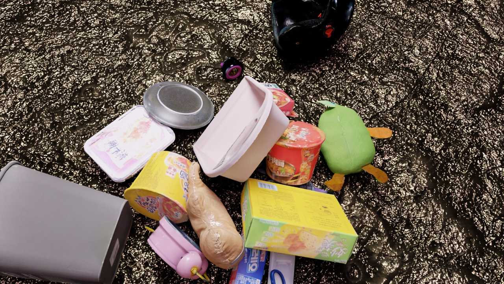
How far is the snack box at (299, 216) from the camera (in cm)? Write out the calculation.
Opposite edges: (241, 214), (357, 233)
Physical span ≈ 23.8 cm
Apparent span = √((357 - 241)² + (233 - 214)²) = 118 px
Focal length ≈ 360 px
Distance from the camera = focal length · physical span / apparent span = 360 · 23.8 / 118 = 72.6 cm
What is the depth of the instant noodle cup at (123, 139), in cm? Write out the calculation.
Opposite edges: (108, 176), (168, 126)
Physical span ≈ 18.3 cm
Apparent span = √((168 - 108)² + (176 - 126)²) = 78 px
Distance from the camera = focal length · physical span / apparent span = 360 · 18.3 / 78 = 84.5 cm
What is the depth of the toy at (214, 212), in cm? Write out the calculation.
Opposite edges: (188, 167), (239, 261)
Physical span ≈ 21.4 cm
Apparent span = √((239 - 188)² + (261 - 167)²) = 107 px
Distance from the camera = focal length · physical span / apparent span = 360 · 21.4 / 107 = 72.0 cm
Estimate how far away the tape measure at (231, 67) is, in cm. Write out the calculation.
Opposite edges: (231, 56), (231, 80)
Physical span ≈ 6.3 cm
Apparent span = 80 - 56 = 24 px
Distance from the camera = focal length · physical span / apparent span = 360 · 6.3 / 24 = 94.5 cm
